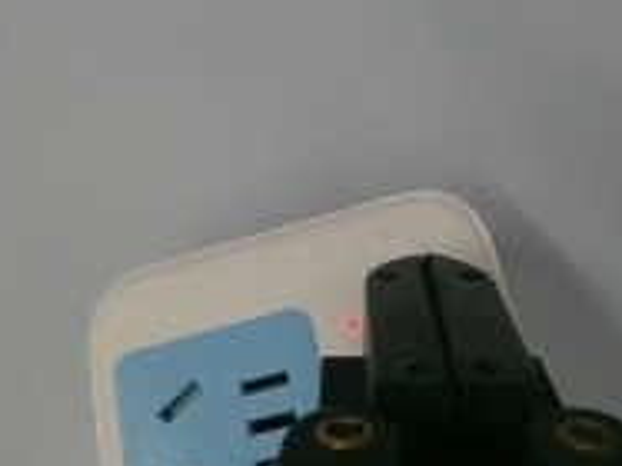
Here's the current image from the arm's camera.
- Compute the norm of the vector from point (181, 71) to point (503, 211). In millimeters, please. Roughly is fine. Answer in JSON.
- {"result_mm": 82}
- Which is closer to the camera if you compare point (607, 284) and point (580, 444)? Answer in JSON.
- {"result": "point (580, 444)"}
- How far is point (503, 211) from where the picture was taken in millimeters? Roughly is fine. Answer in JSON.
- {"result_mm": 143}
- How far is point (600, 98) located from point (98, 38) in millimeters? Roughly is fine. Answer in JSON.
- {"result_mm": 119}
